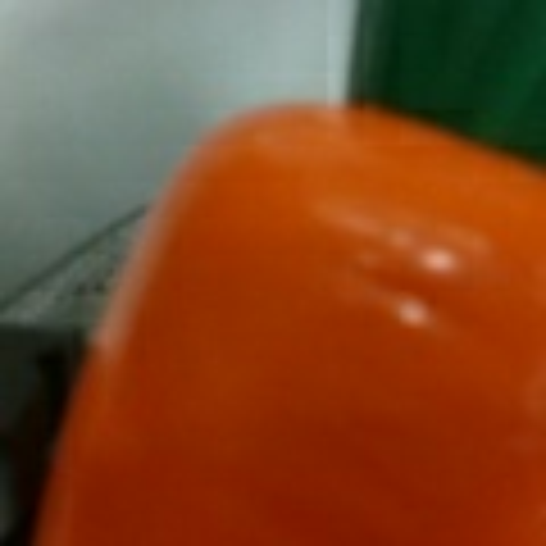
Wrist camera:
Could you check if the spot at (x=143, y=184) is closer to the camera than 0.43 metres? Answer in JSON.
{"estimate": true}

Less than 0.31 metres from the camera: is that where the spot at (x=179, y=56) is? Answer in JSON.
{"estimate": true}

What's the range from the camera to the spot at (x=170, y=143), in meters? Answer in JSON.
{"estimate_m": 0.216}

Depth to the spot at (x=84, y=175), please. In meters, please. Answer in JSON.
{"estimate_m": 0.221}

what's the real distance the spot at (x=143, y=184) to the spot at (x=170, y=143)
In meters, please. Answer in JSON.
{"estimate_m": 0.016}

